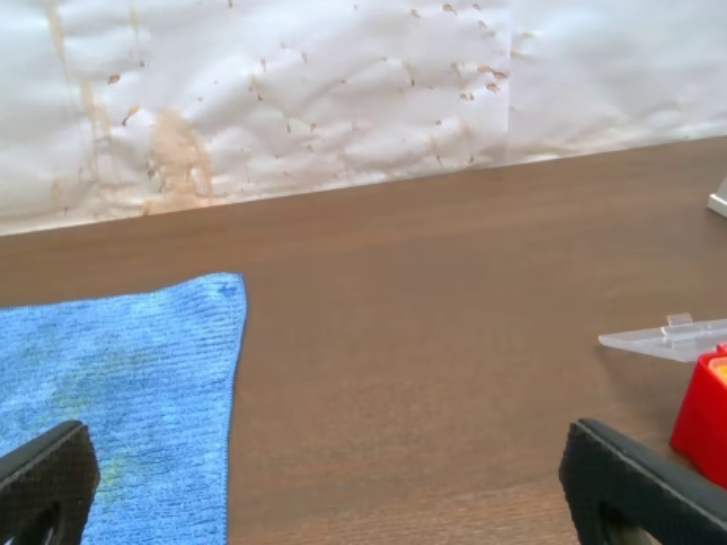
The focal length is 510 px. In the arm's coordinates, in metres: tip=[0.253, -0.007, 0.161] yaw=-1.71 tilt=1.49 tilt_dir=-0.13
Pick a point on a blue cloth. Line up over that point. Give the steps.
Blue cloth: at (118, 363)
Where the gripper would land: below the image
Error right in the image ≈ -0.182 m
Error up in the image ≈ 0.216 m
Image right, in the arm's axes = (cos(yaw), sin(yaw)) = (cos(-1.71), sin(-1.71)) = (-0.139, -0.990)
Image up, in the arm's axes = (-sin(yaw), cos(yaw)) = (0.990, -0.139)
Move = error right × image right + error up × image up = -0.182 × (-0.139, -0.990) + 0.216 × (0.990, -0.139) = (0.239, 0.150) m
New position = tip + move = (0.253, -0.007) + (0.239, 0.150) = (0.492, 0.143) m
Length of the move = √(0.239² + 0.150²) = 0.282 m
Already lined up (within 0.02 m)? 0.282 ≥ 0.02, so no
